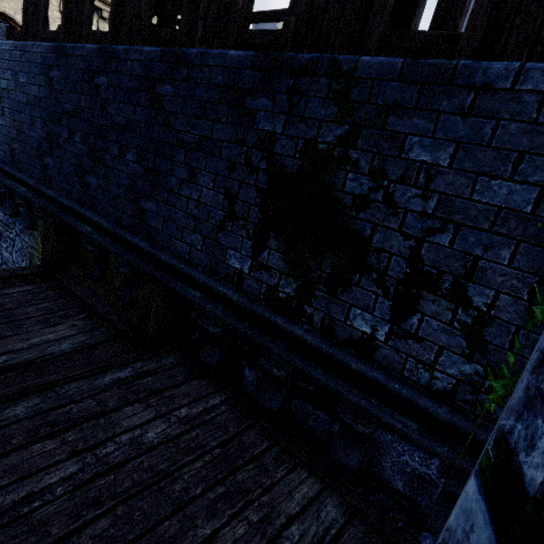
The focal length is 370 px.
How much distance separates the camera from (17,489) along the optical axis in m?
2.96

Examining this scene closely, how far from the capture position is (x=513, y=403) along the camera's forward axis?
1274 mm

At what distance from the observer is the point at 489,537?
118cm

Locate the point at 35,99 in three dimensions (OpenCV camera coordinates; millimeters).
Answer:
(-4421, -3219, 6267)

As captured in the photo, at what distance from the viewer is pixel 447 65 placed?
2.72m

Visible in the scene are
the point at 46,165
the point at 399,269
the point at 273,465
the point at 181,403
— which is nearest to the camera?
the point at 399,269

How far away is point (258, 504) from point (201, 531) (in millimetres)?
600

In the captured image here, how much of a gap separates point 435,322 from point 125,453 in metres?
3.06

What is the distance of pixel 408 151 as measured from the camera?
2.95 m

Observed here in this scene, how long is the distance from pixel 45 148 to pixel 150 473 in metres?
5.84

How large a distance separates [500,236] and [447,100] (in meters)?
1.05

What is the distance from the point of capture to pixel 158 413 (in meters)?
4.16

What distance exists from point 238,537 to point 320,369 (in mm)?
1571

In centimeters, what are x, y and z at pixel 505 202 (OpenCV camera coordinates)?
(158, -49, 267)

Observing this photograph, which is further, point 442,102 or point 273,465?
point 273,465

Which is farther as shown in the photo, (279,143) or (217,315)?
(217,315)

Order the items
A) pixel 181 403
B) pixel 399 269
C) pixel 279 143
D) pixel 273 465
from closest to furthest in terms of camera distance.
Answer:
pixel 399 269 → pixel 279 143 → pixel 273 465 → pixel 181 403

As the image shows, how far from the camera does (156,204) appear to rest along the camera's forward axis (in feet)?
15.5

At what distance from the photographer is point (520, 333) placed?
2758mm

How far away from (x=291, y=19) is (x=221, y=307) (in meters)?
3.55

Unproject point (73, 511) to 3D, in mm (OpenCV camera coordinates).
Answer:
(-1608, 1910, 2952)

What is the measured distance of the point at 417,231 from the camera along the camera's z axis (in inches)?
118
